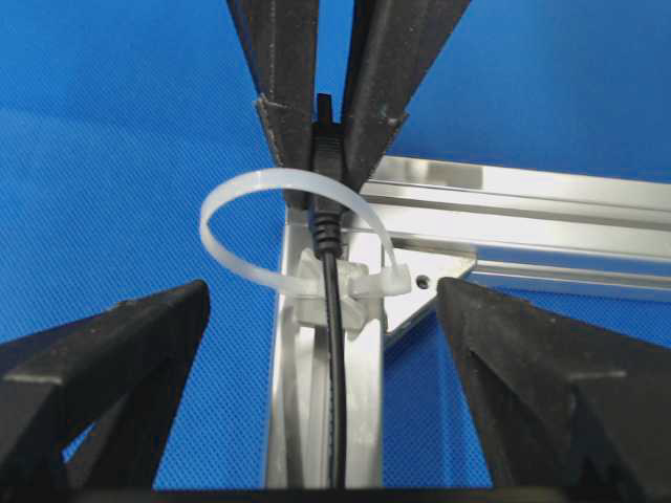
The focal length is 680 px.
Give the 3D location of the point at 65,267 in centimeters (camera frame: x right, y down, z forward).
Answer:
(-8.4, 0.2, 21.4)

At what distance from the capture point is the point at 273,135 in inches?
5.96

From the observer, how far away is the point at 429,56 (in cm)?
13.7

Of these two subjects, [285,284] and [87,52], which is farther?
[87,52]

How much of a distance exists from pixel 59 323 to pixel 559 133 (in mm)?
195

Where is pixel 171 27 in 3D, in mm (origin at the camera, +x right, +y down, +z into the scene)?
(-63, -92, 269)

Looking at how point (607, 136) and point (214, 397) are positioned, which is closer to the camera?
point (214, 397)

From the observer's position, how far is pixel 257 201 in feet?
0.770

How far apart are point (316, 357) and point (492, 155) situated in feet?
0.392

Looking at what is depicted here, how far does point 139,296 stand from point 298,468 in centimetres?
8.0

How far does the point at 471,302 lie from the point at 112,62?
18.6 cm

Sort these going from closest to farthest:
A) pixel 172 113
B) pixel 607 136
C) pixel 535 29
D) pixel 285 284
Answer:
pixel 285 284 → pixel 172 113 → pixel 607 136 → pixel 535 29

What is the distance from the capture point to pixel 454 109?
267mm

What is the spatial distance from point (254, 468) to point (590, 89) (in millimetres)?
203

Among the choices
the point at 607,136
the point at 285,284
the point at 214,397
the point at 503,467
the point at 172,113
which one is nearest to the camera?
the point at 503,467

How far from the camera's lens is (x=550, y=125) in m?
0.269

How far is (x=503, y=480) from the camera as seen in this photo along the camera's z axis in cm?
12.1

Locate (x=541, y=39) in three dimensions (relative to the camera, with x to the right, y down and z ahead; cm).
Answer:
(9.0, -9.5, 29.3)

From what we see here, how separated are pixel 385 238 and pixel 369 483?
60 mm

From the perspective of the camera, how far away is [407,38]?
0.439 ft

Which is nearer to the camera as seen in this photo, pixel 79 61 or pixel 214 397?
pixel 214 397

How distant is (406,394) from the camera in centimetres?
20.8

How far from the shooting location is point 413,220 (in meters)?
0.203
